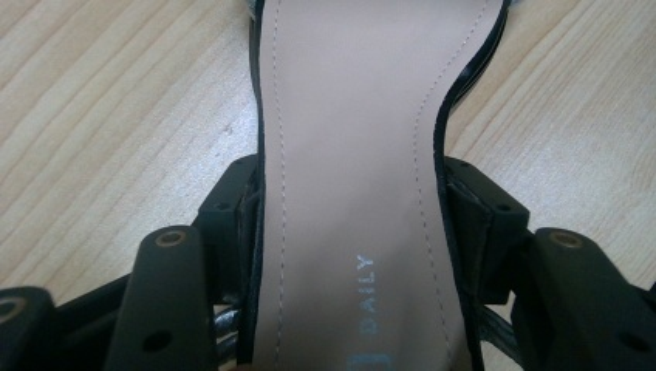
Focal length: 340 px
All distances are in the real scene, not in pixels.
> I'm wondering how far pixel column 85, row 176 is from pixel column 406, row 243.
They're about 4.1 in apart.
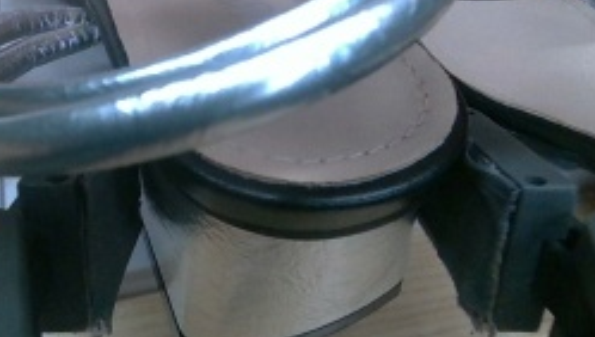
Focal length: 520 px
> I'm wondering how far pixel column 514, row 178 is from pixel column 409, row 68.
They're about 1.2 in apart.
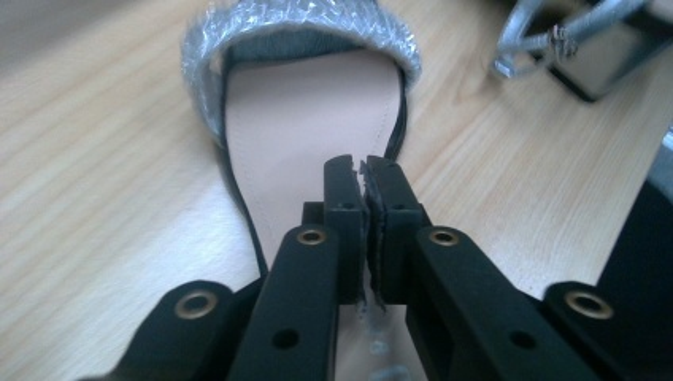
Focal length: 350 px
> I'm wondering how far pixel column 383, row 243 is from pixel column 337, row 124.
They're about 2.5 in apart.
